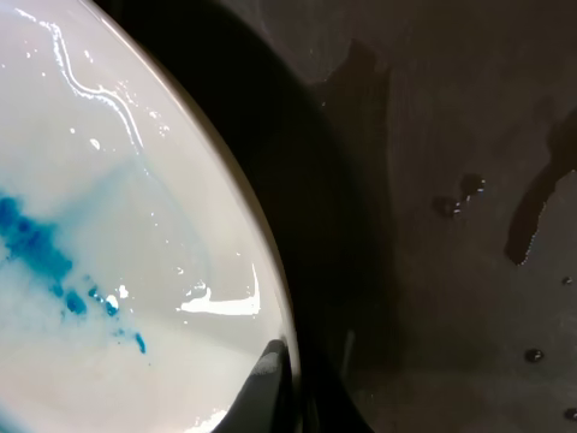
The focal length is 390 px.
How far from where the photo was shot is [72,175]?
0.113 metres

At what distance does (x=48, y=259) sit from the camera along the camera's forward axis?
0.408ft

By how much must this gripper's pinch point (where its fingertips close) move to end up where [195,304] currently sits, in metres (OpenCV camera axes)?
(-0.028, -0.009, 0.020)

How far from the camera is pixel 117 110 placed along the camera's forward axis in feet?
0.340

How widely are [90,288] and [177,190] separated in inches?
1.85

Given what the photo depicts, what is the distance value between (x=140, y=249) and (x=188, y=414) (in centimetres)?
5.6

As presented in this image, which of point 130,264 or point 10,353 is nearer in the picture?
point 130,264

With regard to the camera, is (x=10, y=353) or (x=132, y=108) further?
(x=10, y=353)

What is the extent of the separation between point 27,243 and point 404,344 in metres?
0.118

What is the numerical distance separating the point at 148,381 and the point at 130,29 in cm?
10.5

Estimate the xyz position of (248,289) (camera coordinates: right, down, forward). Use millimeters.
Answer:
(-11, 20, 107)

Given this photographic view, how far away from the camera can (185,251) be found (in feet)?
0.362

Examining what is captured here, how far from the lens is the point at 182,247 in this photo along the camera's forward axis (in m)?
0.110

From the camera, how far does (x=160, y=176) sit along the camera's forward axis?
106 millimetres

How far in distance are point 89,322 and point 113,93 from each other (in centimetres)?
7.4

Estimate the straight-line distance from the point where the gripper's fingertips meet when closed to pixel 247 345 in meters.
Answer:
0.021

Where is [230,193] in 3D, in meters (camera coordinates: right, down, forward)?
(-0.015, -0.006, 0.100)

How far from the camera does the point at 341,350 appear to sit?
101 millimetres

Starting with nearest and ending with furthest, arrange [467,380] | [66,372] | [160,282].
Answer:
[467,380]
[160,282]
[66,372]

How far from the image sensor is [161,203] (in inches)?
4.27

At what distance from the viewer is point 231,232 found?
10.4 cm

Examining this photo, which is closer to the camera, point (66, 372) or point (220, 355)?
point (220, 355)

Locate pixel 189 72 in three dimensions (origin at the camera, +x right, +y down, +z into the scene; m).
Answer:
(-0.023, -0.034, 0.092)

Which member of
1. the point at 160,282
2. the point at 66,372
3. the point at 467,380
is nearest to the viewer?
the point at 467,380

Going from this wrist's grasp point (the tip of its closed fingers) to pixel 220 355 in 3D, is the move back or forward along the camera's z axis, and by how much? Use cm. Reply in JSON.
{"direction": "forward", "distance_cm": 2.1}

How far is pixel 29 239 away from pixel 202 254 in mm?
60

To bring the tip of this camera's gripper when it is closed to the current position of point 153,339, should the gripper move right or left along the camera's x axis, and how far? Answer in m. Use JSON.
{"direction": "left", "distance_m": 0.044}
